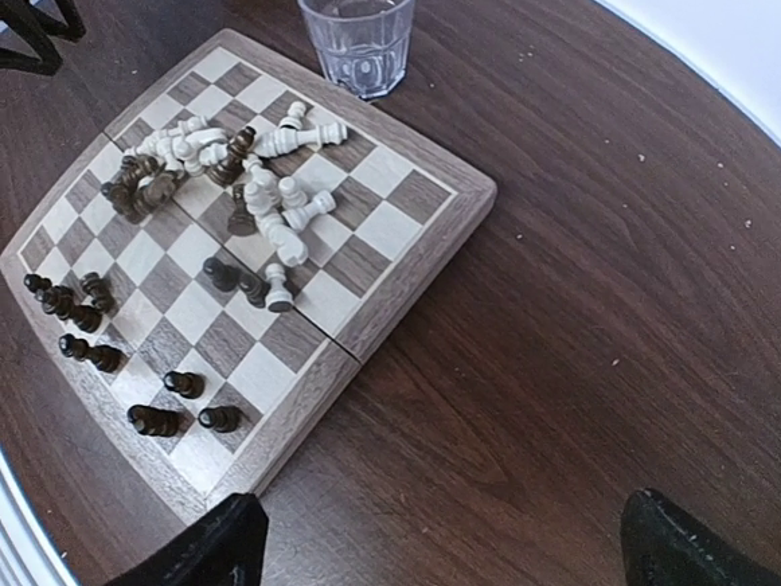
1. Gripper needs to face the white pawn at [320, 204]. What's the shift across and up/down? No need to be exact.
3 inches to the left, 1 inch up
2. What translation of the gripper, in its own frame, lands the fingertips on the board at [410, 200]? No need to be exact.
1 inch to the left, 1 inch up, 9 inches forward
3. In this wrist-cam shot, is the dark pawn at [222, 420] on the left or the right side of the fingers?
Left
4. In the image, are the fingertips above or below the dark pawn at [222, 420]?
Below
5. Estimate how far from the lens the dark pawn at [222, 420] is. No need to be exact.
Around 8 inches
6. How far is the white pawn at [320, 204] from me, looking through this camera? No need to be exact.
Around 11 inches
